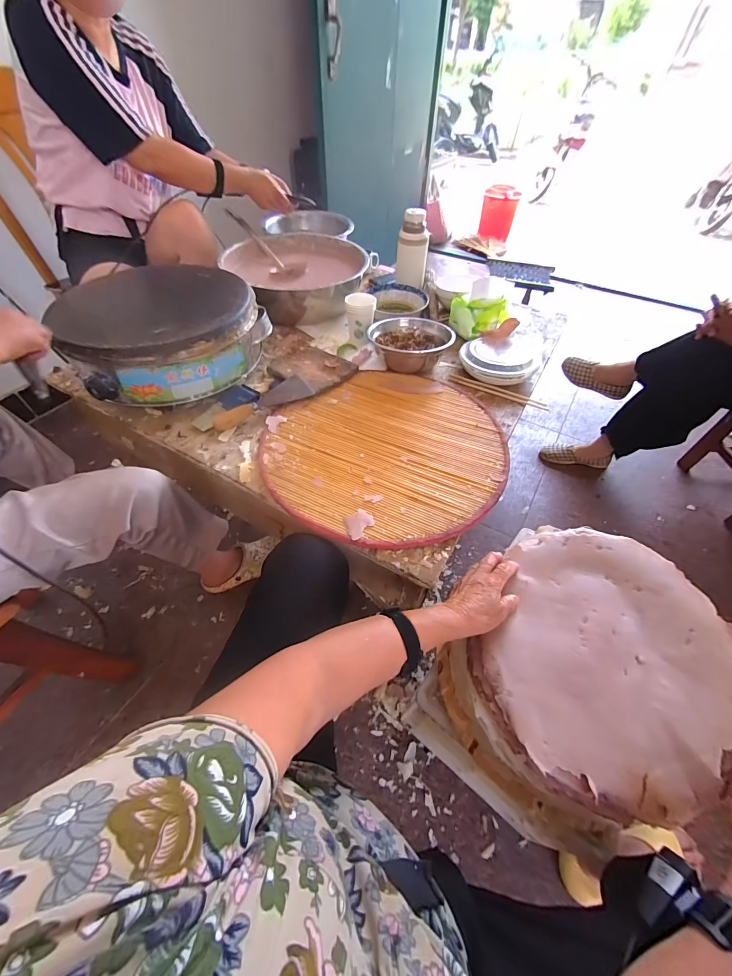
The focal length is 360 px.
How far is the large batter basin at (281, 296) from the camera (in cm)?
96.6
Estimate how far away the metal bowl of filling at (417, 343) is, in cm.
80.0
